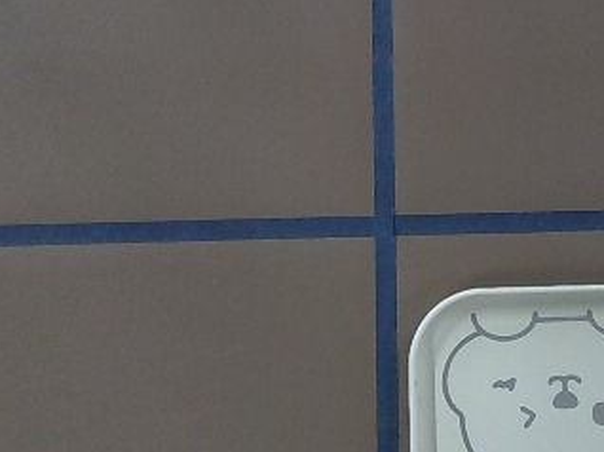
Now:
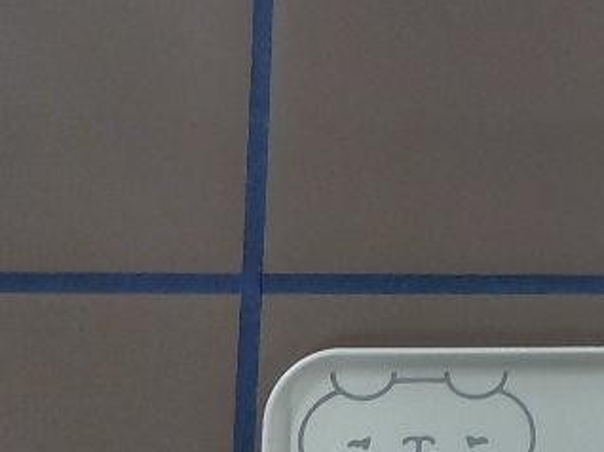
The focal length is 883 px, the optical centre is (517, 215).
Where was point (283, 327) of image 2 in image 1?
[421, 269]
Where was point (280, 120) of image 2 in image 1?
[406, 57]
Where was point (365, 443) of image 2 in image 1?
[510, 384]
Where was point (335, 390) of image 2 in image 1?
[476, 331]
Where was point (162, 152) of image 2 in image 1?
[289, 95]
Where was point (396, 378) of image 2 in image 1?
[537, 318]
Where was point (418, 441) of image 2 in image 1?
[564, 380]
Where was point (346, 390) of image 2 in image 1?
[488, 330]
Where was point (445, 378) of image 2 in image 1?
[588, 316]
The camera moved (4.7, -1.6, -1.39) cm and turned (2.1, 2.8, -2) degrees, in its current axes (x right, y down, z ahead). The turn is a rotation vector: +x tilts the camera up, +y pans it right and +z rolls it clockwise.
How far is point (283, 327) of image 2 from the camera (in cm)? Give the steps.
Same point in image 1: (421, 269)
Lens distortion: small
Corrected for the turn = (421, 269) rotated by (-2.1, -2.8, 2) degrees = (374, 298)
Parallax in x = 374 - 283 = 91 px
Pixels from centre = 374 - 517 = -143 px
Depth = (focal length × move right - pixels from centre × move ahead) / parallax = (883 × 4.7 - (-143) × (-1.39)) / 91 = (4150.1 - 198.77) / 91 = 3951.33 / 91 = 43.4 cm
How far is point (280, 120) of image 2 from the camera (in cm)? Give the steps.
Same point in image 1: (406, 57)
Lens distortion: small
Corrected for the turn = (406, 57) rotated by (-2.1, -2.8, 2) degrees = (368, 85)
Parallax in x = 368 - 280 = 88 px
Pixels from centre = 368 - 517 = -149 px
Depth = (focal length × move right - pixels from centre × move ahead) / parallax = (883 × 4.7 - (-149) × (-1.39)) / 88 = (4150.1 - 207.11) / 88 = 3942.99 / 88 = 44.8 cm
